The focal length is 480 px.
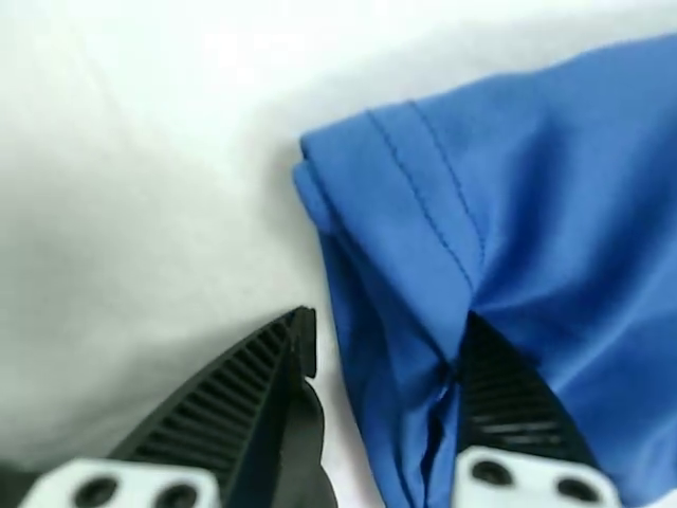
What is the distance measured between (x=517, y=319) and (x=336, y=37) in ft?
0.27

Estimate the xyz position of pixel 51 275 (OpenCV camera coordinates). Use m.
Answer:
(-0.068, 0.005, 0.114)

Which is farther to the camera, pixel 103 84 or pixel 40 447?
pixel 40 447

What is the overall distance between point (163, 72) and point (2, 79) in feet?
0.10

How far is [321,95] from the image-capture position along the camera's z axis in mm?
102

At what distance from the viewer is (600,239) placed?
4.55 inches

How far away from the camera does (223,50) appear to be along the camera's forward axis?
95mm

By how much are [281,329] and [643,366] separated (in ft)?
0.32

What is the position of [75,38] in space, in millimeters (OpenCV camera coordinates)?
(-50, -42, 92)

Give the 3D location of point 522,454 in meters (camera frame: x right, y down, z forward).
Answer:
(0.030, 0.033, 0.079)

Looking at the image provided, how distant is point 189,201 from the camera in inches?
4.25

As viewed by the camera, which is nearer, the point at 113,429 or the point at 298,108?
the point at 298,108

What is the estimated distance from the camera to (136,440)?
0.273 ft

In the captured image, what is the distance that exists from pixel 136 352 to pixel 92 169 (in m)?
0.05

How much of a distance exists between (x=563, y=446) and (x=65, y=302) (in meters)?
0.11

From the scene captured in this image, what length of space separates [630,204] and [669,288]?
0.03 meters

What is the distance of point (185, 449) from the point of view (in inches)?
3.26

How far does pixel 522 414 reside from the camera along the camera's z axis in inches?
3.49

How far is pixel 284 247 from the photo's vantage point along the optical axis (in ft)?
0.38

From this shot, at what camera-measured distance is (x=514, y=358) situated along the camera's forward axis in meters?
0.10
